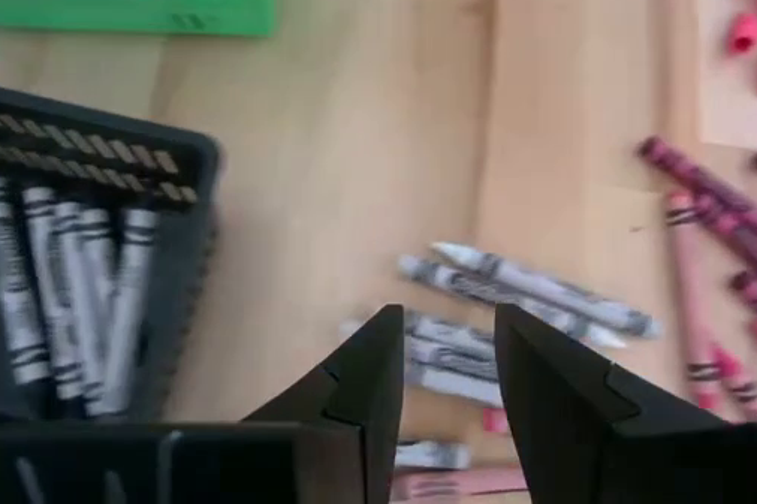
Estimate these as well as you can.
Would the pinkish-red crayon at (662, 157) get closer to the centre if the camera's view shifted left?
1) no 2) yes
1
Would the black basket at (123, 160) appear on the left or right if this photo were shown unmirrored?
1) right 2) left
2
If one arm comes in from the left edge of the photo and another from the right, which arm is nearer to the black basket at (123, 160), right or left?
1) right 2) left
2
